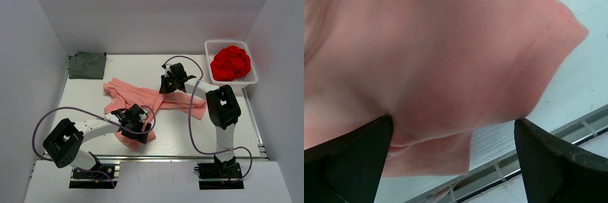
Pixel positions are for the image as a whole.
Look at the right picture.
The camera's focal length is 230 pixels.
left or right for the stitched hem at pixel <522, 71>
Right.
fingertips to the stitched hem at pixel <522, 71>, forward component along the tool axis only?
Around 2.2cm.
